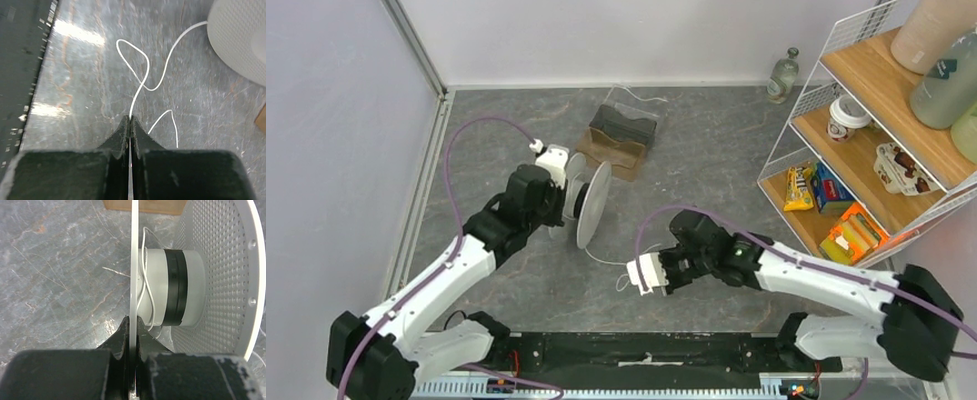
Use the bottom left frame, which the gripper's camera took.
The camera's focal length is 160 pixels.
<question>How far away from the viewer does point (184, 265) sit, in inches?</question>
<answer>approximately 5.7 in</answer>
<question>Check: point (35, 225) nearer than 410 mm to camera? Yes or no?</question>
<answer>yes</answer>
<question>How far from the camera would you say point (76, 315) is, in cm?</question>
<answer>approximately 28.7 cm</answer>
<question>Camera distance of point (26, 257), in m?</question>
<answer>approximately 0.293 m</answer>
